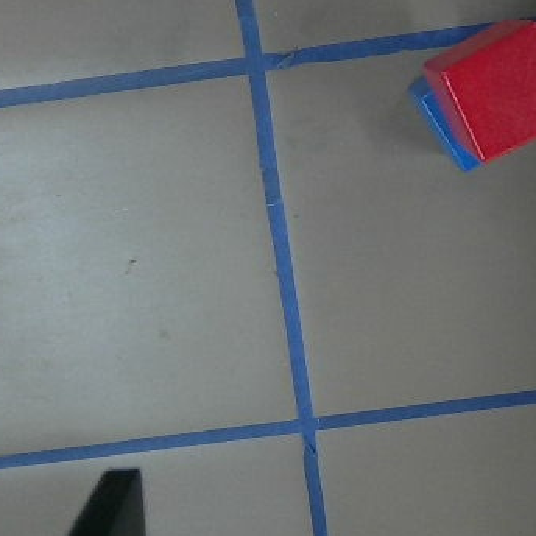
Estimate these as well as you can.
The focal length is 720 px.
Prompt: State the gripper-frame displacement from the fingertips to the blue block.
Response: 49 mm right / 99 mm up / 237 mm forward

